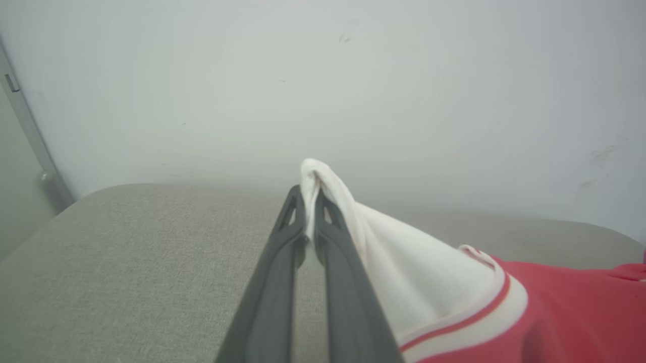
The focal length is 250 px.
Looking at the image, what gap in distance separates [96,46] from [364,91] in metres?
0.523

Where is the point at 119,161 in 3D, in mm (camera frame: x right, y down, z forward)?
(-482, -29, 575)

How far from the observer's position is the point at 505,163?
0.610 meters

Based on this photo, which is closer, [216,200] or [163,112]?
[216,200]

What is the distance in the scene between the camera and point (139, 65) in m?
0.468

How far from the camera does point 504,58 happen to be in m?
0.487

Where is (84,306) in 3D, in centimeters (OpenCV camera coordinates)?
(-23.4, 13.1, 23.0)

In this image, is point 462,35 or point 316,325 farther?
point 462,35

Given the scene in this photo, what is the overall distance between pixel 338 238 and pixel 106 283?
1.014 feet

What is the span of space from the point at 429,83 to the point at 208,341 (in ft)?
1.802

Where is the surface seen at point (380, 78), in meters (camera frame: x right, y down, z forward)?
(0.119, -0.192, 0.498)

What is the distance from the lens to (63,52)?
1.473 ft

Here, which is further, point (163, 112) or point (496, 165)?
point (496, 165)

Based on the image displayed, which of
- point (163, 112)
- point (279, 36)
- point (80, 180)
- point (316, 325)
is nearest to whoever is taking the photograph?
point (316, 325)

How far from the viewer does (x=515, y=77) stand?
1.661 feet

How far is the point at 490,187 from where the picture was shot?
2.120 feet

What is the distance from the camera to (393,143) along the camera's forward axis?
0.571 m

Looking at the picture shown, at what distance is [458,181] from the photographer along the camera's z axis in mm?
632

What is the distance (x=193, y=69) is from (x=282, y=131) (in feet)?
0.684

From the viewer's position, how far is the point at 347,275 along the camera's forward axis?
65 millimetres

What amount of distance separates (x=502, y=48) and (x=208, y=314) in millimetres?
656

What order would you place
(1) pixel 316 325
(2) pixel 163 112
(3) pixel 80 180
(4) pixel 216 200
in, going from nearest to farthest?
(1) pixel 316 325 < (4) pixel 216 200 < (2) pixel 163 112 < (3) pixel 80 180

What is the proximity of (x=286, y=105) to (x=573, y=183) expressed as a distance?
79.8 cm
